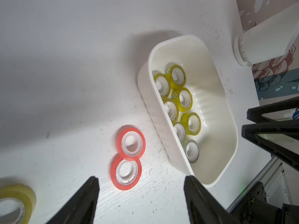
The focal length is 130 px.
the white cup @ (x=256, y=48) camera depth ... 16.1 in
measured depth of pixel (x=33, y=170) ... 6.0 in
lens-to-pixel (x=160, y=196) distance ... 9.6 in
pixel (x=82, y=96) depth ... 7.5 in
